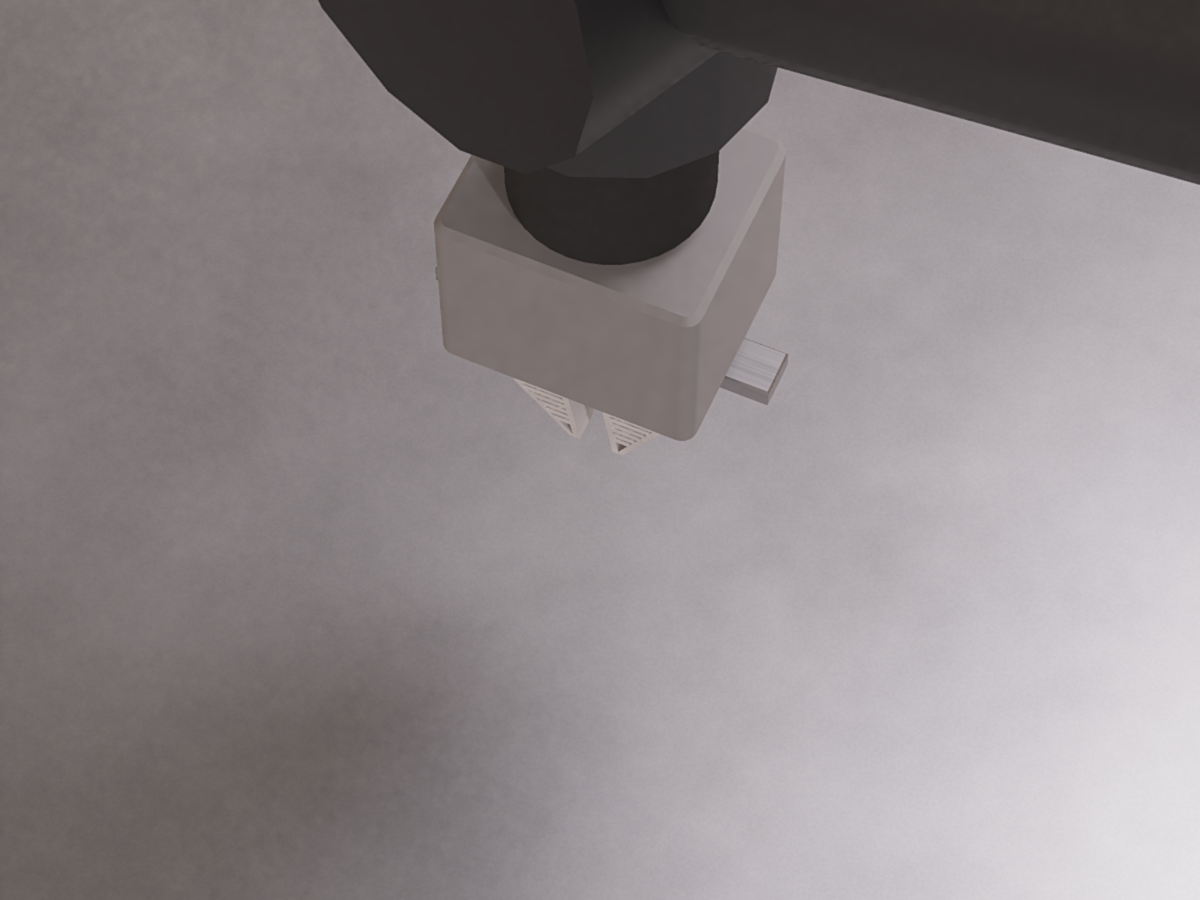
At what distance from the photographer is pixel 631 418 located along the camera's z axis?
79.8cm

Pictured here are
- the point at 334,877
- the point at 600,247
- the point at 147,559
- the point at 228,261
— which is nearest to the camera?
the point at 600,247

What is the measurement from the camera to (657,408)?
0.788 meters

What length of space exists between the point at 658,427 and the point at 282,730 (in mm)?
166

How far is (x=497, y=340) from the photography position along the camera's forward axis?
0.794m

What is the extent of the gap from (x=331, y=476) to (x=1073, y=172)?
25.1 cm

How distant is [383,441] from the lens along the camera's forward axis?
3.139ft

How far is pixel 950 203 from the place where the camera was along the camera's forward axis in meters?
1.010

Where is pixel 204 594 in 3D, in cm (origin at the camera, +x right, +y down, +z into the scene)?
(-11.1, 4.0, 92.5)

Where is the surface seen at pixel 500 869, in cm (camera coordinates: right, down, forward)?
(-2.6, 11.1, 87.6)

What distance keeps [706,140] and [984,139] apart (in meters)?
0.339

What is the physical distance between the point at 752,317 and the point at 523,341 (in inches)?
2.38

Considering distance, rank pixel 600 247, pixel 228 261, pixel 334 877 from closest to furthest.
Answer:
pixel 600 247 → pixel 334 877 → pixel 228 261

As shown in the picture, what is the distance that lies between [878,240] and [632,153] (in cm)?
31.5

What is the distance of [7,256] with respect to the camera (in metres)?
0.995

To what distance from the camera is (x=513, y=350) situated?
2.607 ft

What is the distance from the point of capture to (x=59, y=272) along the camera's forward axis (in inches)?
39.05

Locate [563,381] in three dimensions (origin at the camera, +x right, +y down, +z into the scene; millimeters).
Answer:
(-9, -16, 797)

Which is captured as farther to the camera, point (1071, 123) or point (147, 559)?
point (147, 559)

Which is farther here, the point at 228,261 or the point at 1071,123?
the point at 228,261

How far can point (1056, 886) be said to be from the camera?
87.4cm

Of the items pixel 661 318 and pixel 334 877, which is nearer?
pixel 661 318

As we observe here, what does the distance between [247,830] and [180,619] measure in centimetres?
7.0
